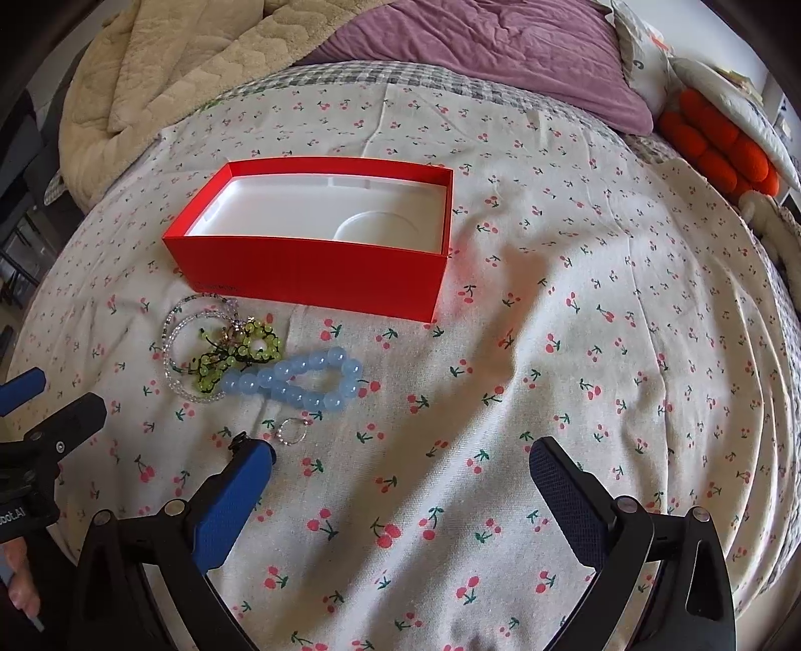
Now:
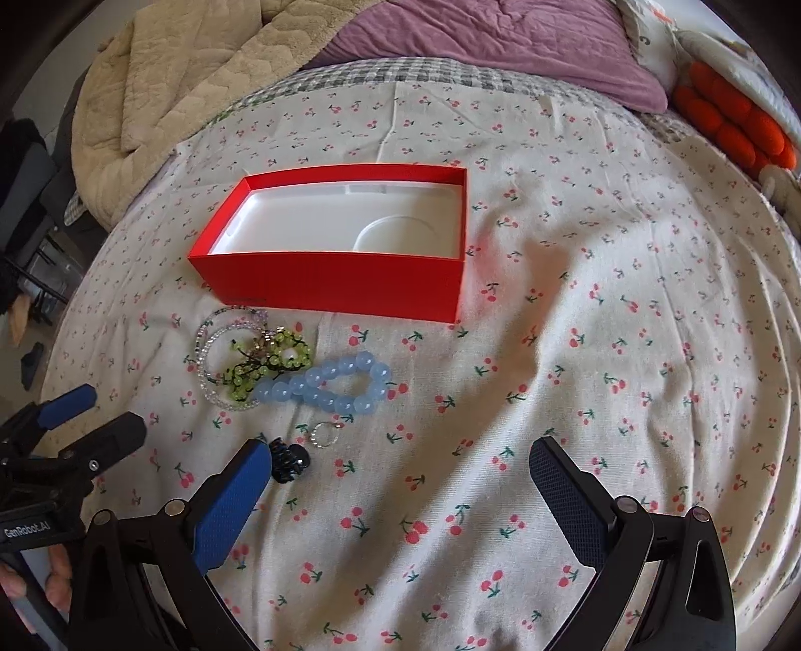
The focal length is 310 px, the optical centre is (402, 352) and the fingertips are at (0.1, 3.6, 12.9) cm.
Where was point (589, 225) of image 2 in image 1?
[568, 235]
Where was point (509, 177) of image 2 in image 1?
[491, 184]
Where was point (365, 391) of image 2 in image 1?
[335, 388]
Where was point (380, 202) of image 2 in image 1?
[362, 197]
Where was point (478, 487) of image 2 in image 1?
[453, 490]
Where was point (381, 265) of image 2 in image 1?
[363, 256]
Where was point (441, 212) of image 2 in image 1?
[424, 211]
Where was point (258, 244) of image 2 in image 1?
[236, 229]
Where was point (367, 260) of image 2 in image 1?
[349, 250]
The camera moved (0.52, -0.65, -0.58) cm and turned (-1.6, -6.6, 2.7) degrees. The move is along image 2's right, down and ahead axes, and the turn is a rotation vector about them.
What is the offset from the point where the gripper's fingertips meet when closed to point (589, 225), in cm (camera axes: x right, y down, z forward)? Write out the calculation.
Match in image 1: (568, 235)
Lens distortion: too large to triangulate
Depth ≈ 21.6 cm
Right of the camera ≈ 16.2 cm
Down from the camera ≈ -11.0 cm
From the fingertips = (right, down, depth) - fingertips = (16.2, -11.0, 21.6) - (0.1, 3.6, 12.9) = (16.1, -14.6, 8.7) cm
Would closing now pinch that exact spot? no
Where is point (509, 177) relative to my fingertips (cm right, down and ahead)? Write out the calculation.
Match in image 1: (491, 184)
Lens distortion: too large to triangulate
Depth ≈ 25.0 cm
Right of the camera ≈ 10.3 cm
Down from the camera ≈ -16.9 cm
From the fingertips = (right, down, depth) - fingertips = (10.3, -16.9, 25.0) - (0.1, 3.6, 12.9) = (10.2, -20.5, 12.1) cm
Would closing now pinch that exact spot? no
